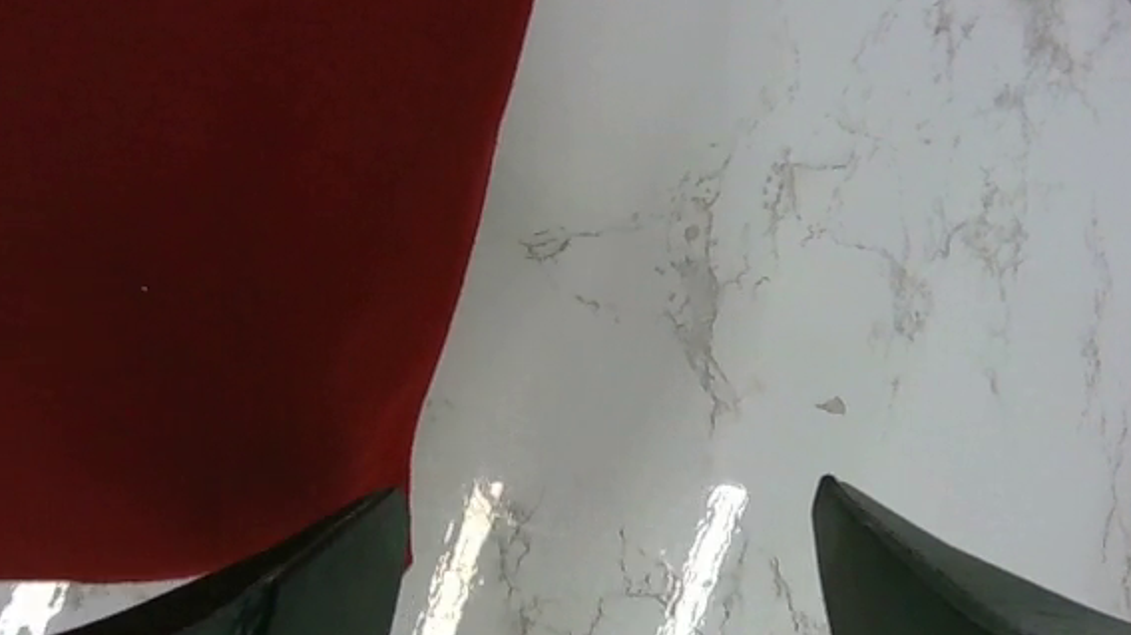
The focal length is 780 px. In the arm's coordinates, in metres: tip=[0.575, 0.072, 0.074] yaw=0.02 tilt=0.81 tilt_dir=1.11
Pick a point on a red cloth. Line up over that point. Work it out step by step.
Red cloth: pixel (233, 126)
Spot straight below the gripper: (504, 440)
Error right in the image ≈ -0.059 m
Error up in the image ≈ 0.072 m
Image right, in the arm's axes = (cos(yaw), sin(yaw)) = (cos(0.02), sin(0.02)) = (1.000, 0.020)
Image up, in the arm's axes = (-sin(yaw), cos(yaw)) = (-0.020, 1.000)
Move = error right × image right + error up × image up = -0.059 × (1.000, 0.020) + 0.072 × (-0.020, 1.000) = (-0.060, 0.071) m
New position = tip + move = (0.575, 0.072) + (-0.060, 0.071) = (0.515, 0.143) m
Distance to move = √((-0.060)² + 0.071²) = 0.093 m
Lined up before moving (within 0.02 m)? 0.093 ≥ 0.02, so no
